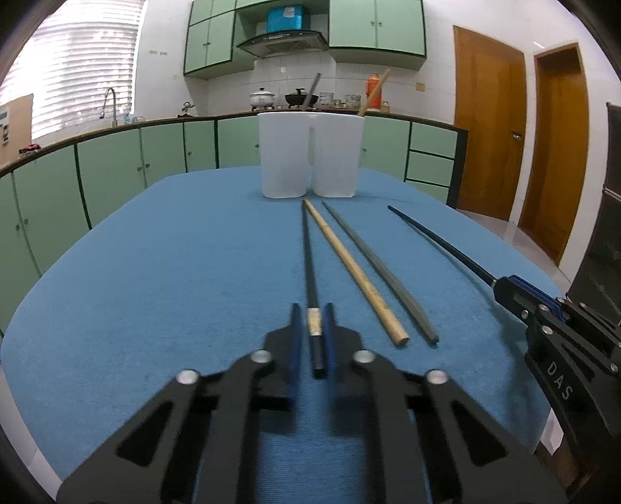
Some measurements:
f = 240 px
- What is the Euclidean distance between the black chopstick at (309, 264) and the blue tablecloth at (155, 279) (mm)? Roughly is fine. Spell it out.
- one hundred nineteen millimetres
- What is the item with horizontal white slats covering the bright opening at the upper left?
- It is a window blind.
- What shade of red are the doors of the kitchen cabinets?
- The cabinet doors are not red; they are light green.
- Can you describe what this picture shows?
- A robot gripper is over a blue surface with several thin sticks and a white two-part container on it, in a kitchen with cabinets and wooden doors behind.
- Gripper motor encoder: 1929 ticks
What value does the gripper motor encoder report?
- 1929 ticks
